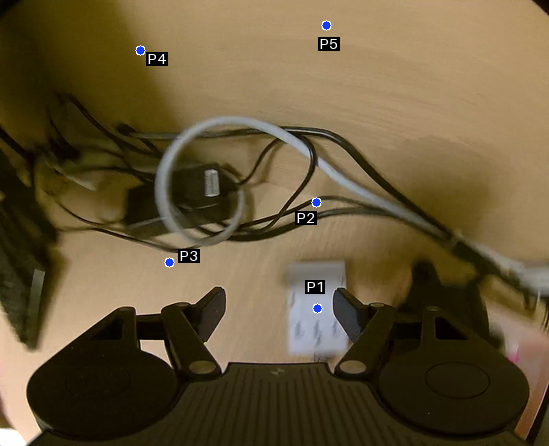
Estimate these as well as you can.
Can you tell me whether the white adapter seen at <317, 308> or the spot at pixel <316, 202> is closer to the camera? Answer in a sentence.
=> Weighing the white adapter seen at <317, 308> against the spot at pixel <316, 202> for camera distance, the nearer is the white adapter seen at <317, 308>.
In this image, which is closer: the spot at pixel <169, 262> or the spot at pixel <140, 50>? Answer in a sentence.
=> Looking at the spot at pixel <169, 262> and the spot at pixel <140, 50>, the camera sits closer to the spot at pixel <140, 50>.
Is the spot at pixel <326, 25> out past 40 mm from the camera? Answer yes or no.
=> yes
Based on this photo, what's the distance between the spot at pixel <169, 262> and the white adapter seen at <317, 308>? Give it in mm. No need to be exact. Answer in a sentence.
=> From the spot at pixel <169, 262> to the white adapter seen at <317, 308> it is 155 mm.
